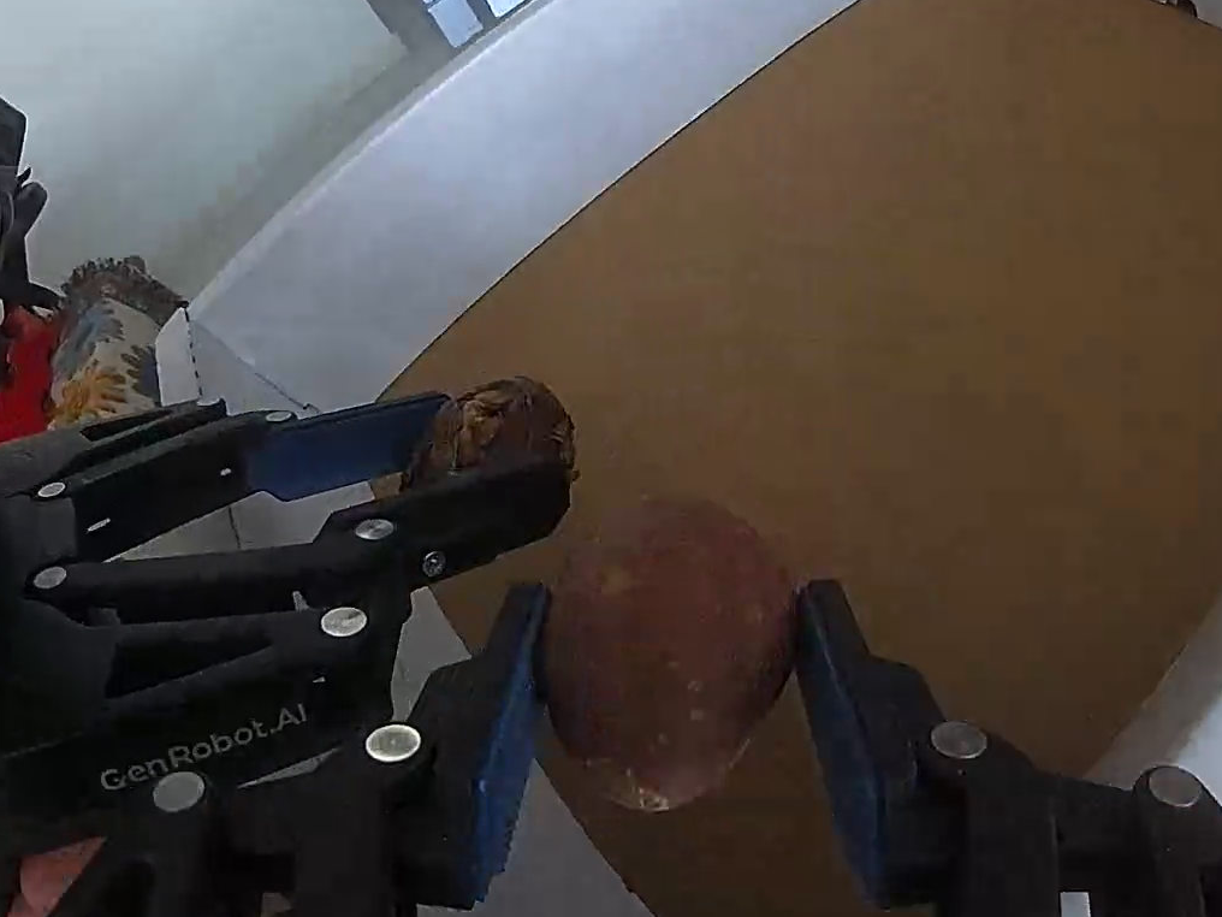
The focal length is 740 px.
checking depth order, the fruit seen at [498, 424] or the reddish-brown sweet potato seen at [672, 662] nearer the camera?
The reddish-brown sweet potato is in front.
